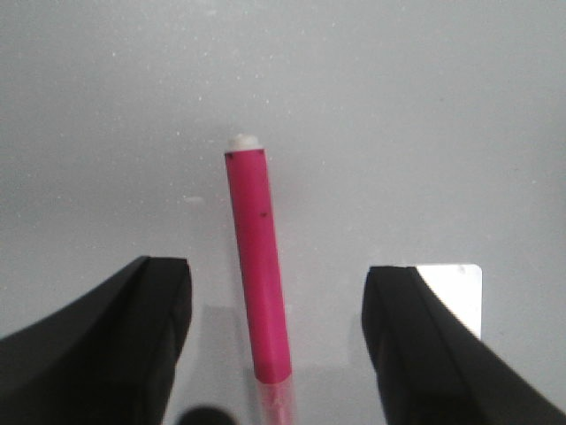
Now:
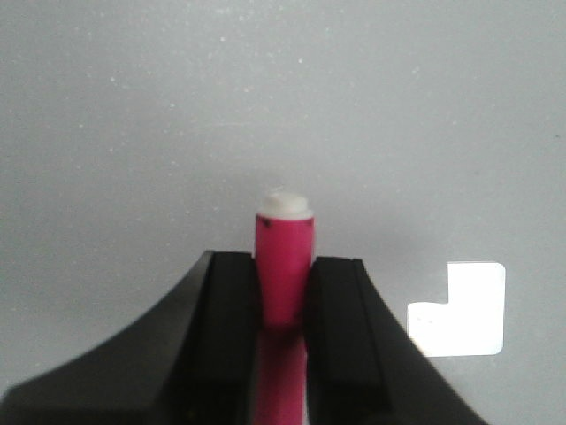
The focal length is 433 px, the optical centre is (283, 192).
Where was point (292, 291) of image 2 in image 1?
[263, 207]
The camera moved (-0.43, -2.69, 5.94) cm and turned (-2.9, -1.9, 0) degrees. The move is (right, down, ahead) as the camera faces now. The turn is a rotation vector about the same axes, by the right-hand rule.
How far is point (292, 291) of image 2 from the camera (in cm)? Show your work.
Same point in image 1: (263, 207)
Lens distortion: small
With the camera's turn undone = (263, 207) rotated by (2.9, 1.9, 0) degrees = (277, 185)
Disparity in y = 185 − 291 = -106 px
Pixels from centre = 185 − 192 = -7 px
Depth = (focal length × move down − pixels from centre × move ahead) / disparity = (433 × (-2.69) − (-7) × 5.94) / (-106) = (-1164.77 − (-41.58)) / (-106) = -1123.19 / (-106) = 10.6 cm
